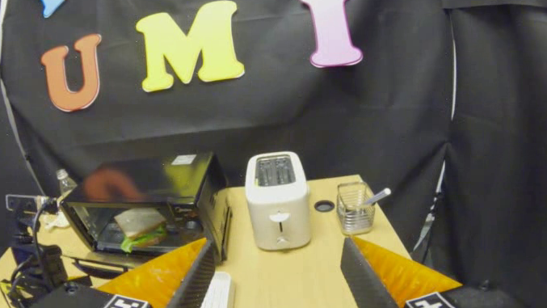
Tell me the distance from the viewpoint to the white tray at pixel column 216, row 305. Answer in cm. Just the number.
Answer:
36.9
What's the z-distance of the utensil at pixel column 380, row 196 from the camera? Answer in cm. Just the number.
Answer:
49.9
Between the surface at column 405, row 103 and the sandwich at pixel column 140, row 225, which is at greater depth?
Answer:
surface at column 405, row 103
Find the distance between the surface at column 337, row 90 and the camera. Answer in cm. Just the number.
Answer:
78.8
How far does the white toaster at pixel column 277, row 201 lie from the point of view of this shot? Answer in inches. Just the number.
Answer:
18.8
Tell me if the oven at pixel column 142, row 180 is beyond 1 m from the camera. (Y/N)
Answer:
N.
